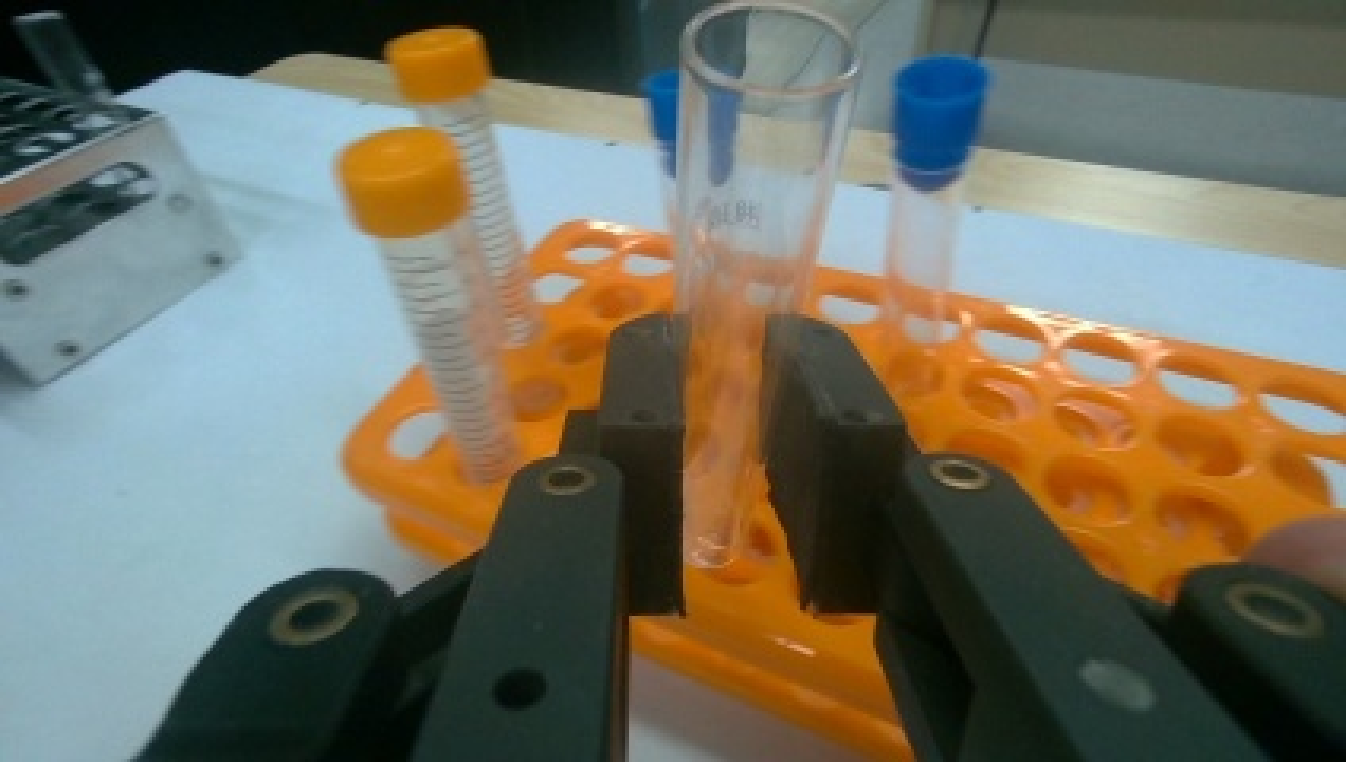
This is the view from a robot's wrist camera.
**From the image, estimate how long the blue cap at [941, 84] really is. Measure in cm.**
About 2.4 cm

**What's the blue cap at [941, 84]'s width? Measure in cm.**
About 1.5 cm

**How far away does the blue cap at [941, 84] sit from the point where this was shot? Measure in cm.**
About 13.0 cm

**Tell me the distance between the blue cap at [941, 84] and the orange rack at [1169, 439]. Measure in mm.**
About 107 mm

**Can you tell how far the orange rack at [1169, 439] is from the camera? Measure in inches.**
About 6.6 in

